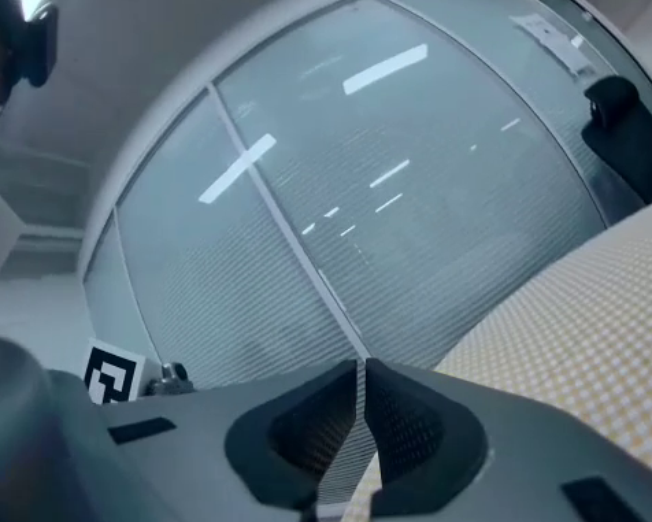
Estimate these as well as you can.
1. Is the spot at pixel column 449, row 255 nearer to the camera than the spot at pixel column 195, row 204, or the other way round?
The spot at pixel column 449, row 255
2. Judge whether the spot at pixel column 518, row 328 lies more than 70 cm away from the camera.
Nope
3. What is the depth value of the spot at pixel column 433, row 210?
Approx. 62.9 cm
